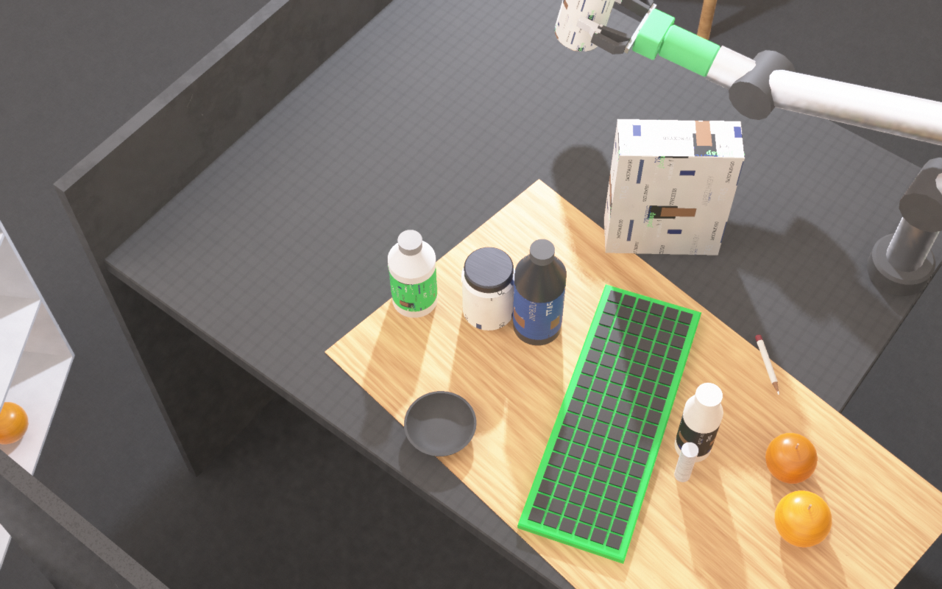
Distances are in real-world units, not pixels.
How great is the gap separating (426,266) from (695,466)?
1.346ft

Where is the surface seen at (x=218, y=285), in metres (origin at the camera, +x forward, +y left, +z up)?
(1.663, 0.336, 0.012)

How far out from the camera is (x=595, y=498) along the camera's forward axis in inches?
57.99

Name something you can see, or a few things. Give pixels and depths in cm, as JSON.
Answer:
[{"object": "keyboard", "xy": [611, 424], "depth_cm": 152.9}, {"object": "bottle", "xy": [413, 275], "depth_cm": 155.1}]

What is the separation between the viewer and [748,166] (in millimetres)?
1763

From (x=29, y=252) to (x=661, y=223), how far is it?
57.54 inches

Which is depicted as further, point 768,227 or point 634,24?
point 634,24

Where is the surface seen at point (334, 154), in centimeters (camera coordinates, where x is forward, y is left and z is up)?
(178.2, 19.5, 20.0)

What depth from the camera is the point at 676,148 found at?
4.965 ft

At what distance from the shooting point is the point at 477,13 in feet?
6.334

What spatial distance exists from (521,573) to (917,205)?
3.240 ft

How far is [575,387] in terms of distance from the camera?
155.7 centimetres

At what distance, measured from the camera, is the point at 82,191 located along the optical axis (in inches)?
61.96

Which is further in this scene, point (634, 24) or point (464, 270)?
point (634, 24)

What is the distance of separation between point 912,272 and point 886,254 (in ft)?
0.130

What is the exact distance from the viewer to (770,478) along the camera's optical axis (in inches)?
59.20

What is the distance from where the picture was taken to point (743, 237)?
169.7cm
